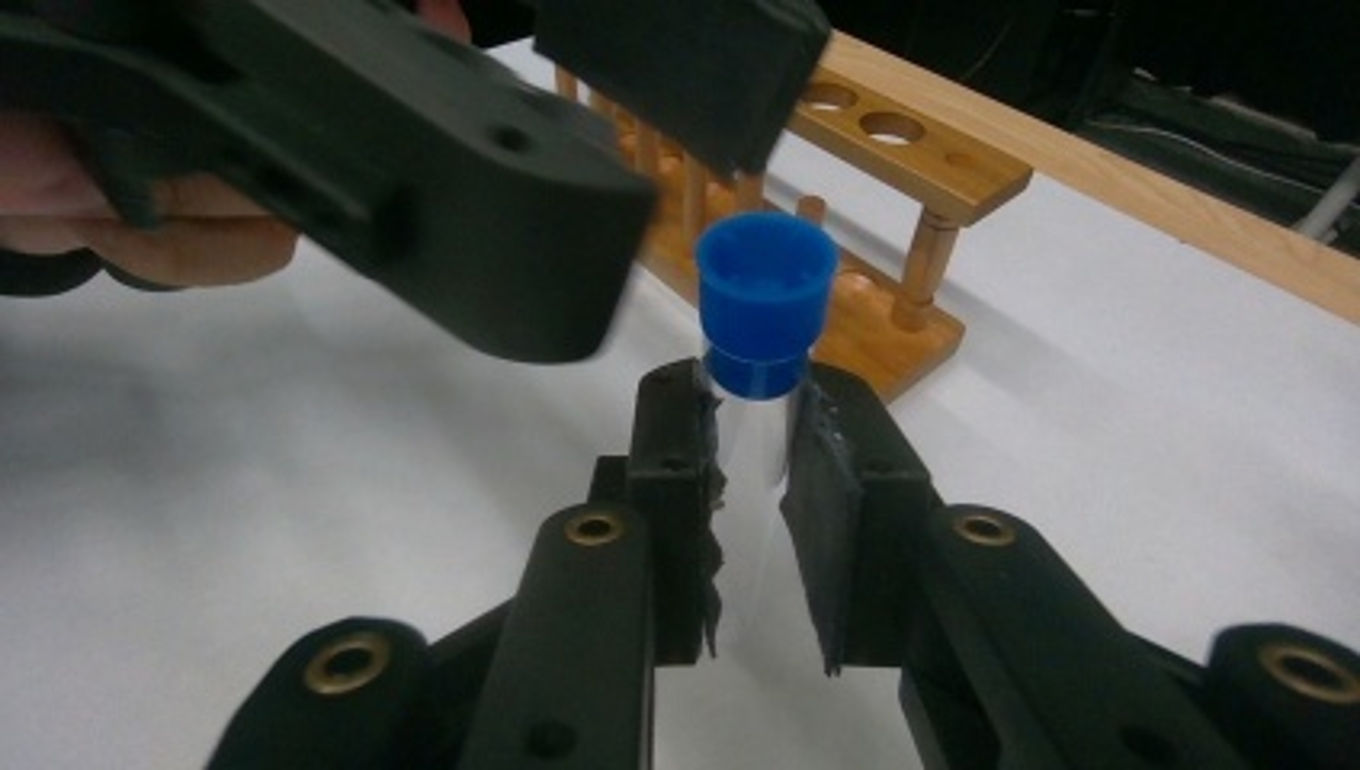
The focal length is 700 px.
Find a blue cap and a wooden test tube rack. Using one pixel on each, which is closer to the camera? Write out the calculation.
Blue cap: pixel (768, 251), depth ≈ 6.9 cm
Wooden test tube rack: pixel (890, 338), depth ≈ 27.2 cm
Depths: 6.9 < 27.2
Closer: blue cap
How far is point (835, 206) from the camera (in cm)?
35.8
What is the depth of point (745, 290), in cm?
6.7
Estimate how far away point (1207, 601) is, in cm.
21.8
